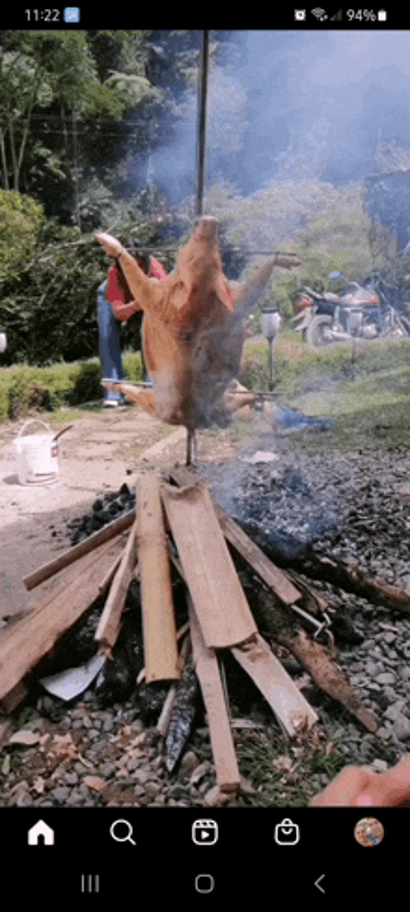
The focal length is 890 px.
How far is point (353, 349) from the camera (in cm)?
443.5
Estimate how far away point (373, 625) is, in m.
4.510
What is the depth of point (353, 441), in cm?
491.3
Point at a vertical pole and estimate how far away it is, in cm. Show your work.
Pixel: (202, 120)
Endpoints: (198, 215), (205, 30)
Size in the image = sqrt((205 - 198)^2 + (215 - 30)^2) = 185 px
Physical size: about 79.4 cm
Distance from the camera = focal length * physical size / size in the image = 890 * 79.4 / 185 = 382.0 cm
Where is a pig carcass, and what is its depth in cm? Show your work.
Pixel: (192, 331)
Endpoints: (187, 461), (202, 217)
Size in the image = sqrt((202 - 187)^2 + (461 - 217)^2) = 244 px
Physical size: about 116.6 cm
Distance from the camera = focal length * physical size / size in the image = 890 * 116.6 / 244 = 425.3 cm
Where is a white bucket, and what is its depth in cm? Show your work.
Pixel: (36, 456)
Endpoints: (34, 418), (38, 483)
Size in the image = sqrt((38 - 34)^2 + (483 - 418)^2) = 65 px
Physical size: about 32.5 cm
Distance from the camera = focal length * physical size / size in the image = 890 * 32.5 / 65 = 445.0 cm
